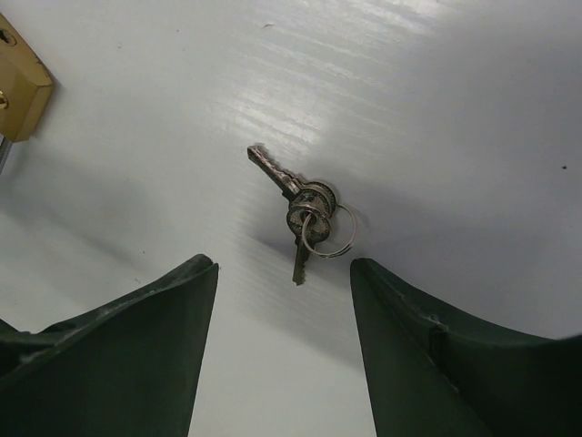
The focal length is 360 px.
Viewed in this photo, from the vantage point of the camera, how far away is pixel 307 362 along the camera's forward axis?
0.625 feet

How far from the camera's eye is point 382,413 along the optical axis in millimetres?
103

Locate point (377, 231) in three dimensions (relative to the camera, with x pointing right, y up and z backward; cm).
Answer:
(3.6, -0.6, -14.4)

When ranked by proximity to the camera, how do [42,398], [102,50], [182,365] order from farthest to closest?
1. [102,50]
2. [182,365]
3. [42,398]

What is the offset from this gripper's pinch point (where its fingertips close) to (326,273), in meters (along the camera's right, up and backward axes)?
(0.020, -0.008, -0.013)

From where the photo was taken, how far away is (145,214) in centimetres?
19.2

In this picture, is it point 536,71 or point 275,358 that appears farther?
point 275,358

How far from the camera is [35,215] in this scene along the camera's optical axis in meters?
0.233

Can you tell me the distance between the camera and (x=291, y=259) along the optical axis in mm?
166

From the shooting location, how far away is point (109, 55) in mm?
160

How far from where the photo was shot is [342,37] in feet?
0.396

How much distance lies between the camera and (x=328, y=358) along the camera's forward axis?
0.183 metres

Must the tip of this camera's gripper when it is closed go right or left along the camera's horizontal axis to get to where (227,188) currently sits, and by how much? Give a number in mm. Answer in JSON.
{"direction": "left", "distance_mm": 25}

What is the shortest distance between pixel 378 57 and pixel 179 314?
102 millimetres

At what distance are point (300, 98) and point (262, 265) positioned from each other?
0.081m

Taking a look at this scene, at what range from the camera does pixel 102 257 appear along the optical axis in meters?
0.223

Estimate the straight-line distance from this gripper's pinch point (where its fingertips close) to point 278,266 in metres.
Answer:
0.023

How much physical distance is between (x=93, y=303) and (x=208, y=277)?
159 mm

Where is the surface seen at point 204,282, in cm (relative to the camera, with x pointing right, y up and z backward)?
(-3.0, -2.4, -12.8)

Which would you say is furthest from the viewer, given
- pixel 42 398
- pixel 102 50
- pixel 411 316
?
pixel 102 50

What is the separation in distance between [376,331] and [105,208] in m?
0.165

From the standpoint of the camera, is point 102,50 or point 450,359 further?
point 102,50

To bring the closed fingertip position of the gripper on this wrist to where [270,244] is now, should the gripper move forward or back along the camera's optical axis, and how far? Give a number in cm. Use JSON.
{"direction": "forward", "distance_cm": 1.8}

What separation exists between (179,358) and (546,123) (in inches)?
5.11

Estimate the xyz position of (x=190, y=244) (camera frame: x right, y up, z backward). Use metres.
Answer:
(-0.052, -0.015, -0.188)

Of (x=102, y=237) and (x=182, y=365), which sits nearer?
(x=182, y=365)

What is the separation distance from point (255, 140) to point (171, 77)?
4.6 centimetres
